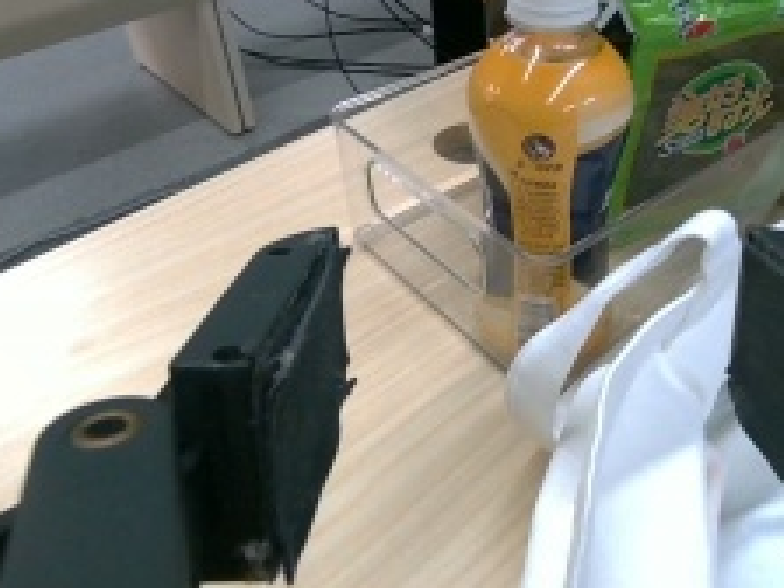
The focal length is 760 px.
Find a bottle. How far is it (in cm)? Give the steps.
Location: (547, 78)
Endpoints: (477, 152), (621, 152)
Size in the image = 621 - 477 = 144 px
Real size ≈ 5.0 cm
Distance = focal length · real size / size in the image = 760 · 5.0 / 144 = 26.4 cm
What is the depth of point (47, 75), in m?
1.993
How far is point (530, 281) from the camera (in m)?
0.282
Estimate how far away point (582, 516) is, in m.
0.178
